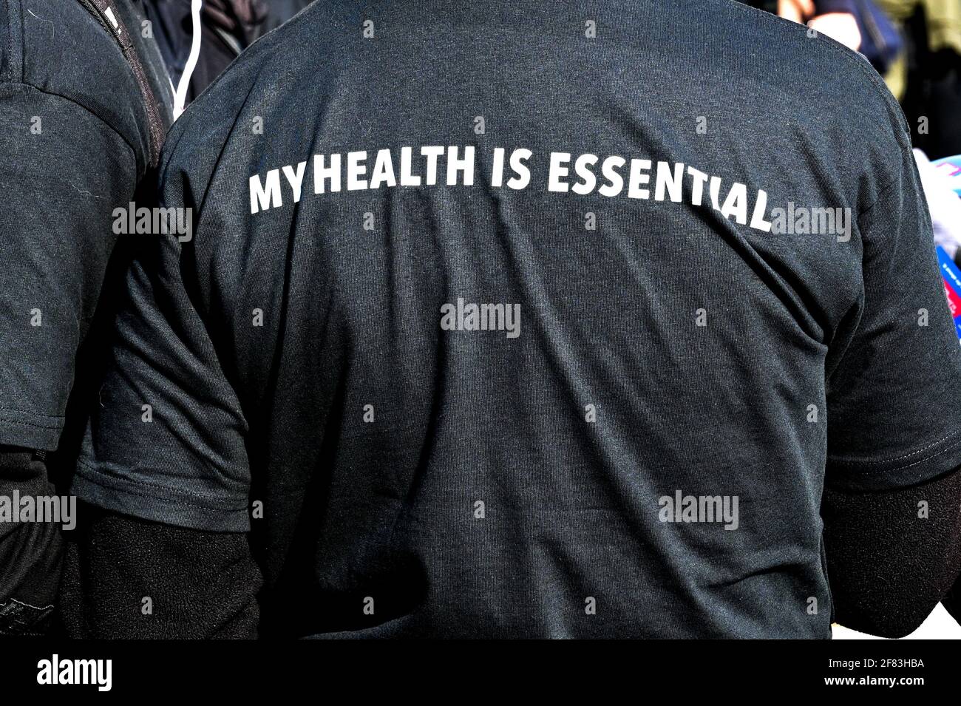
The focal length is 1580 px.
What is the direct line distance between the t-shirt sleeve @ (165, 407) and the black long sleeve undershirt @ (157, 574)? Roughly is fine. I get 12 centimetres.
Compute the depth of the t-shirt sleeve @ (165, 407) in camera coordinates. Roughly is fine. It's about 111 centimetres away.
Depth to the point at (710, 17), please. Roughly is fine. Looks like 109 centimetres.
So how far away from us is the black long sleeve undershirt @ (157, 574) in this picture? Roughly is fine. Looks like 113 centimetres.
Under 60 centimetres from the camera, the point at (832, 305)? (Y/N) N
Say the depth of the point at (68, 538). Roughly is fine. Somewhere near 120 centimetres.
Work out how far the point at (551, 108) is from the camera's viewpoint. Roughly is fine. Approximately 106 centimetres.
